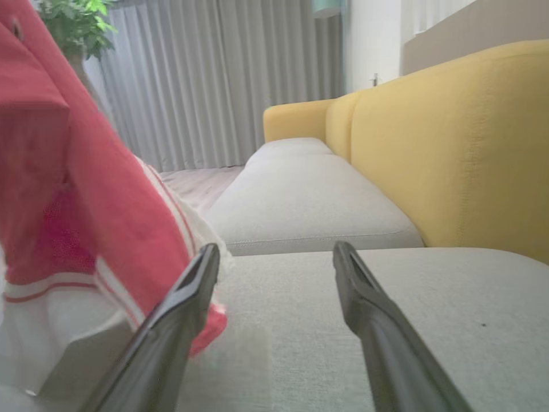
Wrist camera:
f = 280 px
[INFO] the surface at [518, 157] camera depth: 506 millimeters.
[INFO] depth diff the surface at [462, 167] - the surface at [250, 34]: -2939 millimeters.
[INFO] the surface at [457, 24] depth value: 1094 millimeters.
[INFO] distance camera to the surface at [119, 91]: 3727 millimeters.
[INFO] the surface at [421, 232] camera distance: 665 millimeters.
